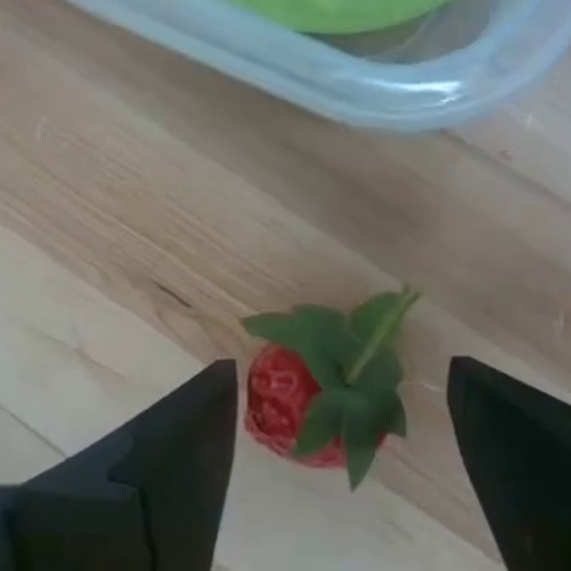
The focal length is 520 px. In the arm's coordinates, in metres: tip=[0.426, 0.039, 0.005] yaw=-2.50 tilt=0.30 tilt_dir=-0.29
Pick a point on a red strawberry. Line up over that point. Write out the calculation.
Red strawberry: at (302, 402)
Going straight down, the gripper lands at: (345, 375)
Gap right in the image ≈ -0.008 m
Gap up in the image ≈ -0.004 m
Image right, in the arm's axes = (cos(yaw), sin(yaw)) = (cos(-2.50), sin(-2.50)) = (-0.801, -0.598)
Image up, in the arm's axes = (-sin(yaw), cos(yaw)) = (0.598, -0.801)
Move = gap right × image right + gap up × image up = -0.008 × (-0.801, -0.598) + (-0.004) × (0.598, -0.801) = (0.004, 0.008) m
New position = tip + move = (0.426, 0.039) + (0.004, 0.008) = (0.430, 0.047) m
Distance to move = √(0.004² + 0.008²) = 0.009 m
Lined up to begin with (within 0.02 m)? 0.009 < 0.02, so yes
